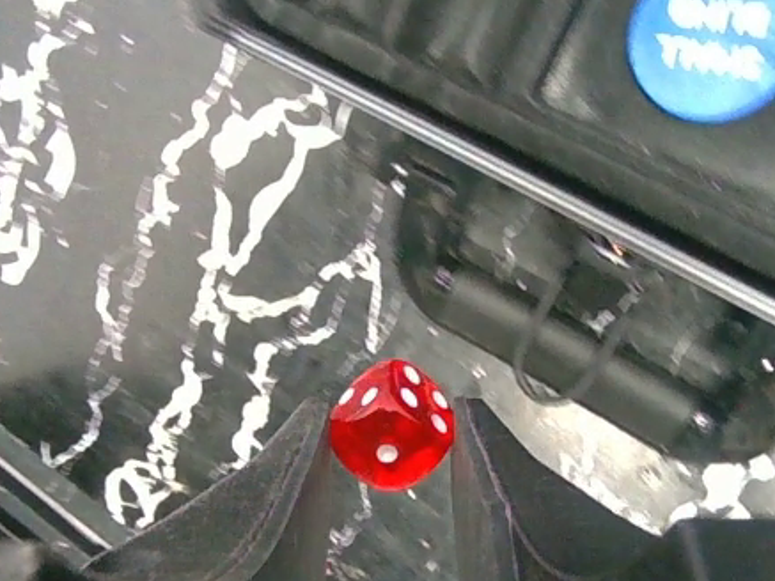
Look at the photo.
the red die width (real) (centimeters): 2.2
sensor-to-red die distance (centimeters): 13.7
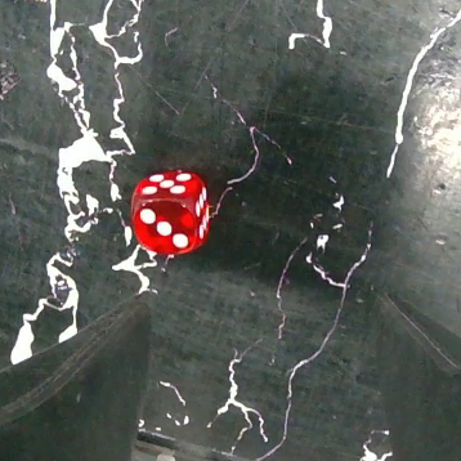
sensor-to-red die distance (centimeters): 14.7
